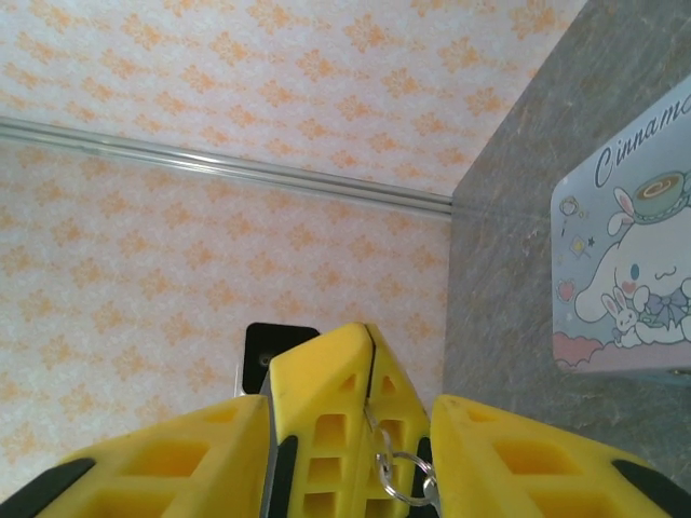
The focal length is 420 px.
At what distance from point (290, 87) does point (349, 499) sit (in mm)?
623

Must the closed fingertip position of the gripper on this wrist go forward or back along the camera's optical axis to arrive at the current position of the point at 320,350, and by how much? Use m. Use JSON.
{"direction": "forward", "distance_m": 0.041}

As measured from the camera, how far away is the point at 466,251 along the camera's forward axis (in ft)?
2.232

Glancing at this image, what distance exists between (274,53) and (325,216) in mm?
339

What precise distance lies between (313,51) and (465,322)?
443 mm

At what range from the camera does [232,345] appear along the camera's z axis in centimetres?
74.3

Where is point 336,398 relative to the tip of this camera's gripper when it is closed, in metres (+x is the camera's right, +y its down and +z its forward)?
(-0.004, 0.006, 0.029)

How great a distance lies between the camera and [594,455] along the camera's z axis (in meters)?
0.065

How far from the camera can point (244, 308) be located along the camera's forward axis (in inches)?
30.27

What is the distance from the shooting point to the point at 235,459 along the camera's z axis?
0.223ft

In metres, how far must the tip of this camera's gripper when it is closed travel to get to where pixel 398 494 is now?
0.046

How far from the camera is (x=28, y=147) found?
0.833 meters

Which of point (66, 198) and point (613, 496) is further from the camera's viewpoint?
point (66, 198)

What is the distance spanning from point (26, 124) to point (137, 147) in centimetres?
21.9

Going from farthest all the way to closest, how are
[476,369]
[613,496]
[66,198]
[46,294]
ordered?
[66,198], [46,294], [476,369], [613,496]

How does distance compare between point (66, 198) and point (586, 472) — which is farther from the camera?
point (66, 198)

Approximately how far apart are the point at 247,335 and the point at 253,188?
679 mm

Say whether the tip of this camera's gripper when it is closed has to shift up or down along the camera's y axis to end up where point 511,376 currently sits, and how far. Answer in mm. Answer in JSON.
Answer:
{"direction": "down", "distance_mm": 98}

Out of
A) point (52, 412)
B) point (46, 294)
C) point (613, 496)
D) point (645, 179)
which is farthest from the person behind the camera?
point (46, 294)

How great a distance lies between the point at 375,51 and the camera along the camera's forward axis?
560mm

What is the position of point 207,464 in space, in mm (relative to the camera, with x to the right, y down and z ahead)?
(-22, 32, 64)

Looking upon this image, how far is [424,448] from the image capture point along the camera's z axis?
132 mm

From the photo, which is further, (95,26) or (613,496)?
(95,26)

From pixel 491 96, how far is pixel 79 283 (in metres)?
0.757

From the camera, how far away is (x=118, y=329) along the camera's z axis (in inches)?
28.76

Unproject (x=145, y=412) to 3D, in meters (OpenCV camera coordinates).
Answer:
(-0.337, 0.259, 0.690)

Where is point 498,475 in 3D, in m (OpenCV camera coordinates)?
(0.022, 0.032, 0.061)
